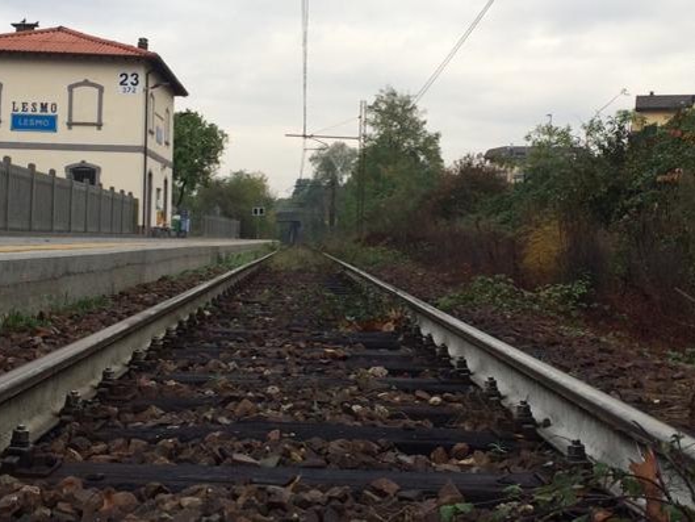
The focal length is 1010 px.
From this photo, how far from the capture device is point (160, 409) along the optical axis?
5.37 m

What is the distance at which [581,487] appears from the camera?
3.35m

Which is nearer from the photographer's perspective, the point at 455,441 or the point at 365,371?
the point at 455,441

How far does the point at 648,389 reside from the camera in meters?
5.62

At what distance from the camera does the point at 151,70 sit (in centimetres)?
4936

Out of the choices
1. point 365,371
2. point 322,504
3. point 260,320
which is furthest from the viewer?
point 260,320

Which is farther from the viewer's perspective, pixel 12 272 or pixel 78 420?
pixel 12 272

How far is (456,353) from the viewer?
25.4 ft

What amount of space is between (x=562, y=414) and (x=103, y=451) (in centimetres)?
209

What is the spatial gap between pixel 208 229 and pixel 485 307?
208 ft

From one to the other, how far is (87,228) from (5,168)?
8982 millimetres

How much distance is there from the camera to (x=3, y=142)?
4730 centimetres

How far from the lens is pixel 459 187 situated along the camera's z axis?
1183 inches

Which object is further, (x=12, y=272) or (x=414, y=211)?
(x=414, y=211)

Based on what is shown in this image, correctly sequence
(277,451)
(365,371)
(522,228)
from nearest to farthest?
1. (277,451)
2. (365,371)
3. (522,228)

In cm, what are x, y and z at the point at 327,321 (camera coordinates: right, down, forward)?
(-22, 67, 1119)

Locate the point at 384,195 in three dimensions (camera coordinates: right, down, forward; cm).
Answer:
(207, -370, 5708)

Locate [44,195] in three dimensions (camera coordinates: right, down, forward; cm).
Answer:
(-728, -158, 2413)

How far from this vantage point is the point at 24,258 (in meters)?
8.96

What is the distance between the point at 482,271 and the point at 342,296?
4.95 metres

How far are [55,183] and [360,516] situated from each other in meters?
23.4

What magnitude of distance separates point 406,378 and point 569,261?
757 cm

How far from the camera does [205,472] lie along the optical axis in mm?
3928
